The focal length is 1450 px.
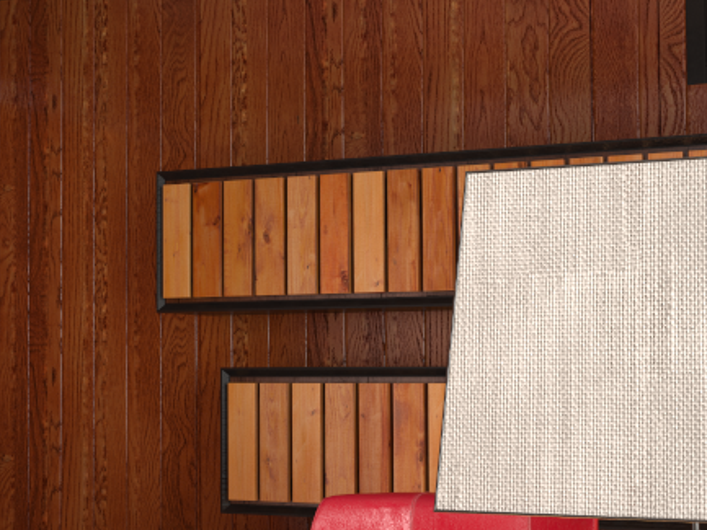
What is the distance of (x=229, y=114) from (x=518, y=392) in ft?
10.5

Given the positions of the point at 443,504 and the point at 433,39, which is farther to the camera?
the point at 433,39

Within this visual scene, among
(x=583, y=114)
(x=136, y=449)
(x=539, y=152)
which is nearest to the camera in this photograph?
(x=539, y=152)

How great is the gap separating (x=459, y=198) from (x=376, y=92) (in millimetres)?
587

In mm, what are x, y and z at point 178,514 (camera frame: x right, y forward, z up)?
(-515, 4230, -735)

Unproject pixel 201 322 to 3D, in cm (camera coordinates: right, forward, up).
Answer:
(-45, 424, -17)

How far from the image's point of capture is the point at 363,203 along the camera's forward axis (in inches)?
146

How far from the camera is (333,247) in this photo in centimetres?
374

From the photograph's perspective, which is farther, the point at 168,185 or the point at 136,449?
the point at 136,449

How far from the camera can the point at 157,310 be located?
3956 mm

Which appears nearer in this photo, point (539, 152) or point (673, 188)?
point (673, 188)

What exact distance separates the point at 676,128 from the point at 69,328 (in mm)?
1906

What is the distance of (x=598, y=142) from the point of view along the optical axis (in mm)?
3509

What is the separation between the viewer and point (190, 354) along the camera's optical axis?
425cm

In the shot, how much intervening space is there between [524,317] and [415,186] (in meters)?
2.53

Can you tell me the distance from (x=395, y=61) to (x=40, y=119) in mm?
1193

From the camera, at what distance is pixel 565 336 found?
44.6 inches

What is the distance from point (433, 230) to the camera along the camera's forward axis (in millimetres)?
3639

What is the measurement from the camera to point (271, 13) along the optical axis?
4.21m

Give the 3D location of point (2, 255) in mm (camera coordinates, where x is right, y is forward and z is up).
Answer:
(-1106, 4531, 31)

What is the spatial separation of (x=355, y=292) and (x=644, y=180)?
2.60 m

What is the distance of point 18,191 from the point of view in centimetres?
452

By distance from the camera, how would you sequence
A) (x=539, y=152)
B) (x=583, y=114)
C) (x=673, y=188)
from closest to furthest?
(x=673, y=188), (x=539, y=152), (x=583, y=114)
